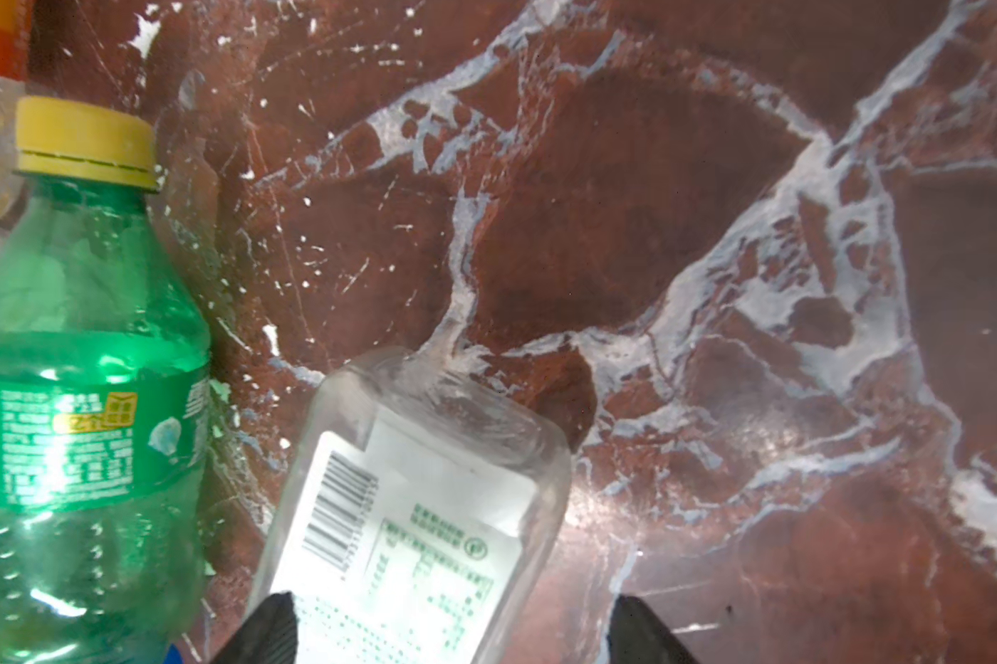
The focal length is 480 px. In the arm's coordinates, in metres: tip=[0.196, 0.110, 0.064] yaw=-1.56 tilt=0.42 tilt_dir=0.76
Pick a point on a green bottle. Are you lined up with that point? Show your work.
Green bottle: at (77, 332)
Spot straight below the gripper: (457, 577)
Gap right in the image ~ -0.095 m
Gap up in the image ~ 0.049 m
Image right, in the arm's axes = (cos(yaw), sin(yaw)) = (cos(-1.56), sin(-1.56)) = (0.011, -1.000)
Image up, in the arm's axes = (-sin(yaw), cos(yaw)) = (1.000, 0.011)
Move = gap right * image right + gap up * image up = -0.095 * (0.011, -1.000) + 0.049 * (1.000, 0.011) = (0.048, 0.096) m
Goal = tip + move = (0.196, 0.110) + (0.048, 0.096) = (0.244, 0.206) m
Distance to move = sqrt(0.048**2 + 0.096**2) = 0.107 m
Lined up (within 0.02 m)? 0.107 >= 0.02, so no
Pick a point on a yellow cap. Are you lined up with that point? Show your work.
Yellow cap: at (87, 141)
Spot straight below the gripper: (457, 577)
Gap right in the image ~ -0.095 m
Gap up in the image ~ 0.092 m
Image right, in the arm's axes = (cos(yaw), sin(yaw)) = (cos(-1.56), sin(-1.56)) = (0.011, -1.000)
Image up, in the arm's axes = (-sin(yaw), cos(yaw)) = (1.000, 0.011)
Move = gap right * image right + gap up * image up = -0.095 * (0.011, -1.000) + 0.092 * (1.000, 0.011) = (0.091, 0.096) m
Goal = tip + move = (0.196, 0.110) + (0.091, 0.096) = (0.287, 0.206) m
Distance to move = sqrt(0.091**2 + 0.096**2) = 0.132 m
Lined up (within 0.02 m)? 0.132 >= 0.02, so no
